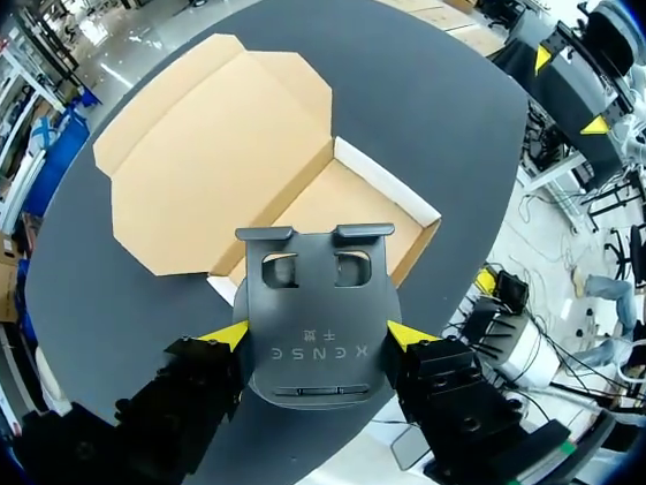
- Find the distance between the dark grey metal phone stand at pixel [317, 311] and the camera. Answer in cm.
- 9.0 centimetres, roughly.
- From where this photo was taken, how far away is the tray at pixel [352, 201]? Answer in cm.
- 26.7 centimetres or so.
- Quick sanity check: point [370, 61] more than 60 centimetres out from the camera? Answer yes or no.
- no
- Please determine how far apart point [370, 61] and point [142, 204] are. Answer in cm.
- roughly 38.7 centimetres
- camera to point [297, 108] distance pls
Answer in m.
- Approximately 0.221 metres.
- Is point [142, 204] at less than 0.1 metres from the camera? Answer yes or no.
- no
